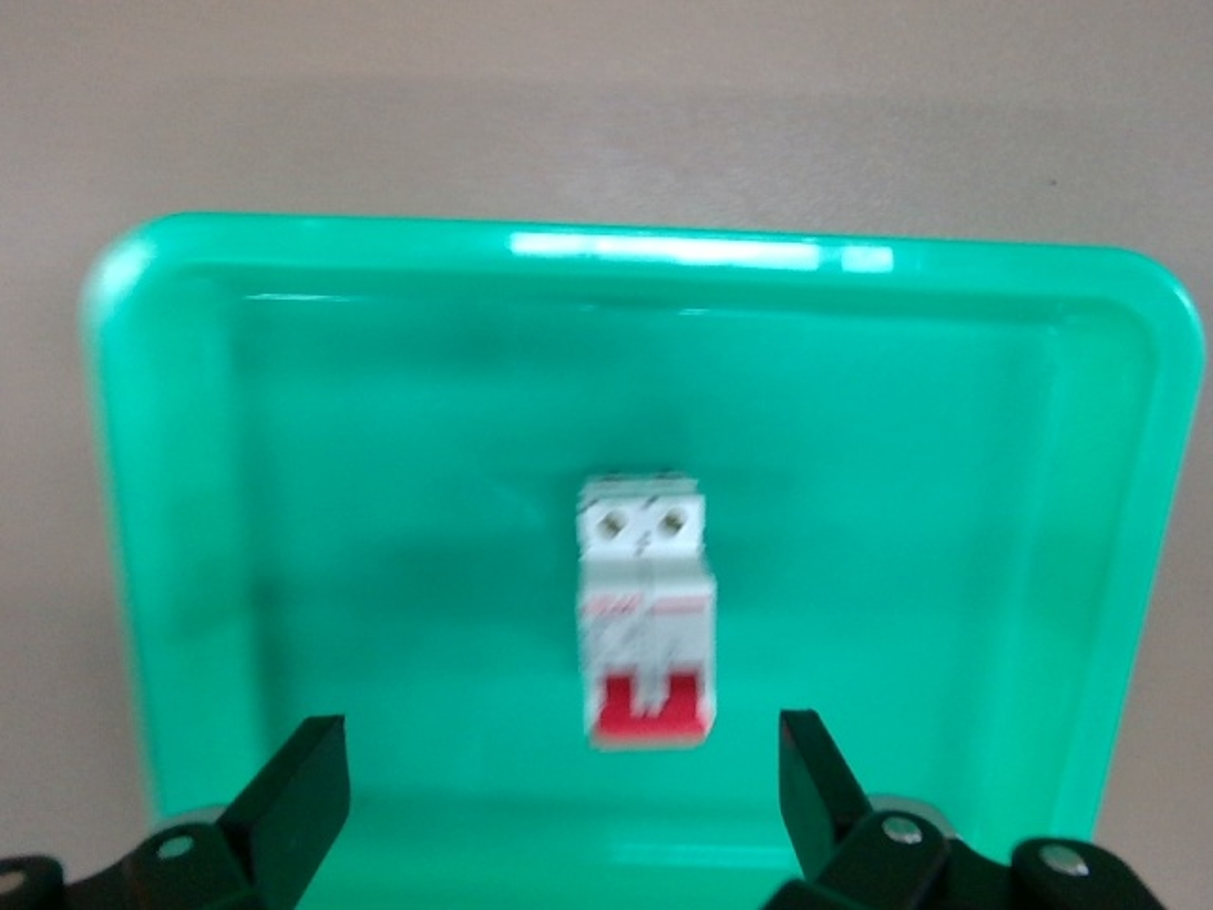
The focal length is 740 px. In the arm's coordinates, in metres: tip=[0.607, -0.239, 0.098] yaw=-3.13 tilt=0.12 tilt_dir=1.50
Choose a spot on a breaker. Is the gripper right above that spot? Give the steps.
Breaker: at (649, 611)
Where the gripper would land: (580, 558)
Offset right in the picture ≈ 0.021 m
Offset up in the picture ≈ 0.010 m, after correcting for the viewing angle (in raw pixels, the point is below the landing spot)
Picture right, in the arm's axes = (cos(yaw), sin(yaw)) = (cos(-3.13), sin(-3.13)) = (-1.000, -0.012)
Picture up, in the arm's axes = (-sin(yaw), cos(yaw)) = (0.012, -1.000)
Move = offset right × picture right + offset up × picture up = 0.021 × (-1.000, -0.012) + 0.010 × (0.012, -1.000) = (-0.021, -0.010) m
New position = tip + move = (0.607, -0.239) + (-0.021, -0.010) = (0.586, -0.249) m
Length of the move = √((-0.021)² + (-0.010)²) = 0.023 m
Lined up (within 0.02 m)? 0.023 ≥ 0.02, so no
